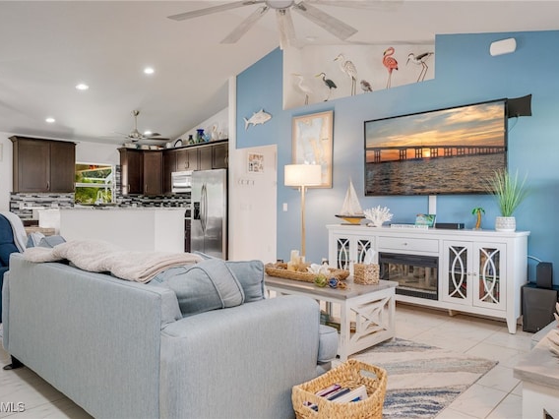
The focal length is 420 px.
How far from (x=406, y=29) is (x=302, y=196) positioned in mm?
2192

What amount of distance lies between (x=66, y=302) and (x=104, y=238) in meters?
3.70

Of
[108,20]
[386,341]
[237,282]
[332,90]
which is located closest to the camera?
[237,282]

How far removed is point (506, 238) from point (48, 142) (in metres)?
7.24

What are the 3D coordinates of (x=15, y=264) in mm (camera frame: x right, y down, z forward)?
(-1677, 346, 2619)

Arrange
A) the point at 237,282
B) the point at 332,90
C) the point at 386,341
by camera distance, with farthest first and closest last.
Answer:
the point at 332,90 → the point at 386,341 → the point at 237,282

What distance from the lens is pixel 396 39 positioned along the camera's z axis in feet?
16.4

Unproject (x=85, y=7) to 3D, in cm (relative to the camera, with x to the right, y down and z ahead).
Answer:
(-194, -202, 413)

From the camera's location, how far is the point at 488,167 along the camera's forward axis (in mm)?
4059

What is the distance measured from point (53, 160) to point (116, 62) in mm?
3044

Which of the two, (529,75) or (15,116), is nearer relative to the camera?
(529,75)

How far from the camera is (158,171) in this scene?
333 inches

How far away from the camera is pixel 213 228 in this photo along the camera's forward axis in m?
6.82

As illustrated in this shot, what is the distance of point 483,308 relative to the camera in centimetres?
381

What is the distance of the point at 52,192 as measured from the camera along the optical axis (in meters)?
7.37

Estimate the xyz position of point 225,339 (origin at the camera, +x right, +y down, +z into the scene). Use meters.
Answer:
(-0.20, 0.50, 1.59)

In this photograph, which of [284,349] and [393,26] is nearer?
[284,349]

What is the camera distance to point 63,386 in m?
2.09

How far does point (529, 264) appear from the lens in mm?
3910

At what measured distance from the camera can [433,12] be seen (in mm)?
3795

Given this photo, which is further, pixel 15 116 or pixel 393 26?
pixel 15 116

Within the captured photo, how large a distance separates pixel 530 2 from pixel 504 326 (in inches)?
108

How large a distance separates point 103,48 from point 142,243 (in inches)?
101
